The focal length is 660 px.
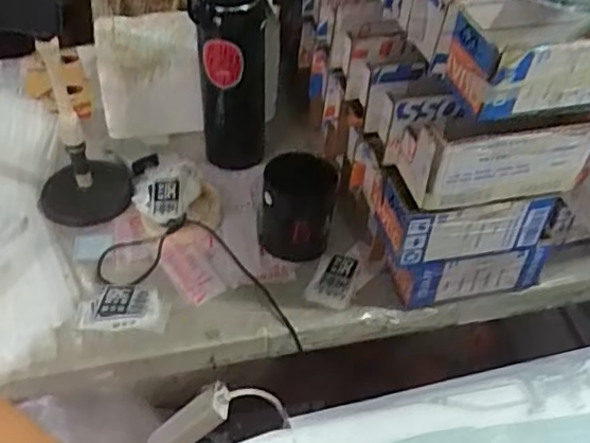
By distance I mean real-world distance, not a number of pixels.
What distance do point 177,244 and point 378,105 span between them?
0.286 m

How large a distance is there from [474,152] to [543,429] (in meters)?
0.218

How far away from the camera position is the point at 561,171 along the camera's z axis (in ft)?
1.924

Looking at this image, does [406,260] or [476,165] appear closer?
[476,165]

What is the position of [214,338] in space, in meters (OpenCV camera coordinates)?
(-0.083, 0.121, 0.685)

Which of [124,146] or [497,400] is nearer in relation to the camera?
[497,400]

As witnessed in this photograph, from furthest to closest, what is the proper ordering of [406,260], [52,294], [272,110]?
[272,110] → [52,294] → [406,260]

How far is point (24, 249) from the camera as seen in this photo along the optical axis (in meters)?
0.757

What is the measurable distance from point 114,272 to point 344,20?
378 mm

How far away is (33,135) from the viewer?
90.6 centimetres

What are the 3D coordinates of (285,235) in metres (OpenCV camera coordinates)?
(-0.011, 0.017, 0.785)

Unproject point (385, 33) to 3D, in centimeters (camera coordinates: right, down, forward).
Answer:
(9.0, -18.7, 66.0)

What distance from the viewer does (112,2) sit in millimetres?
1299

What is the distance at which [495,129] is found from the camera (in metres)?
0.550

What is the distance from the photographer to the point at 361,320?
708 millimetres

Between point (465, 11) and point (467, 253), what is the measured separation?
0.241 metres

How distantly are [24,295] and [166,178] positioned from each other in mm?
211

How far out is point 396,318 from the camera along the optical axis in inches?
28.11

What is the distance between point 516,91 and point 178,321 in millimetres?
402

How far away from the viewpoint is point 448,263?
665mm

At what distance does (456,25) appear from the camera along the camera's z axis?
0.531 metres

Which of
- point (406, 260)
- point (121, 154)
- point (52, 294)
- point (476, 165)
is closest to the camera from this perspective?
point (476, 165)

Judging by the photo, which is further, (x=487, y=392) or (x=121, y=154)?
(x=121, y=154)
